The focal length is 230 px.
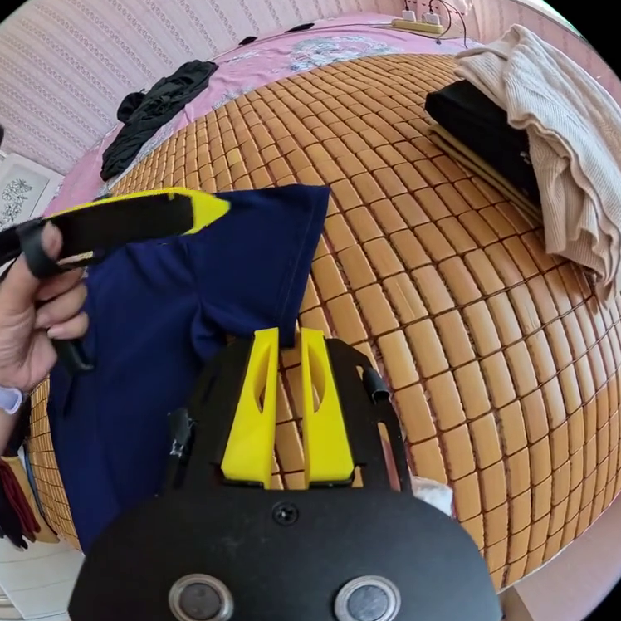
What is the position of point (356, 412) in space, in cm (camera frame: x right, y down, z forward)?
(1.6, 3.4, 7.4)

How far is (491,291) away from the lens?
0.501ft

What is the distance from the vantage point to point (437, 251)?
0.172 m

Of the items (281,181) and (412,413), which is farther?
(281,181)

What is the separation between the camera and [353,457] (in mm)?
59

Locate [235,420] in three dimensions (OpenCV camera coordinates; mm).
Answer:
(-24, 35, 67)

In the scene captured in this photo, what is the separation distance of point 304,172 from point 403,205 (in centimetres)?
11.2

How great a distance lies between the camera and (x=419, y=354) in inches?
6.00

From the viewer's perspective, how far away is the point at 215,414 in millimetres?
67

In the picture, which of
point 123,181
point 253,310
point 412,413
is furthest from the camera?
point 123,181

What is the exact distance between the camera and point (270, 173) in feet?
0.798

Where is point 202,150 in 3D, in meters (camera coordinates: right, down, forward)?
(-0.166, -0.266, 0.304)

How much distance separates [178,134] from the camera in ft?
1.207

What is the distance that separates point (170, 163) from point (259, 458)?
1.545 ft

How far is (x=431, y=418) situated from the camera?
137 millimetres

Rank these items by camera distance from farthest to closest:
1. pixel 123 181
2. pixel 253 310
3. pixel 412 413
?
pixel 123 181, pixel 253 310, pixel 412 413

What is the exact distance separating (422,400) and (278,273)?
149mm

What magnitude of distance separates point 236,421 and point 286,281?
0.452 ft

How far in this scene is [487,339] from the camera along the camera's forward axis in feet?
0.472

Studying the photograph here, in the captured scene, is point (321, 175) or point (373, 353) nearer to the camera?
point (373, 353)

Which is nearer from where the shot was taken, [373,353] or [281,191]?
[373,353]

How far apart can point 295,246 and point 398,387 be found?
13.9 centimetres

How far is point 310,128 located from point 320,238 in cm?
18.7
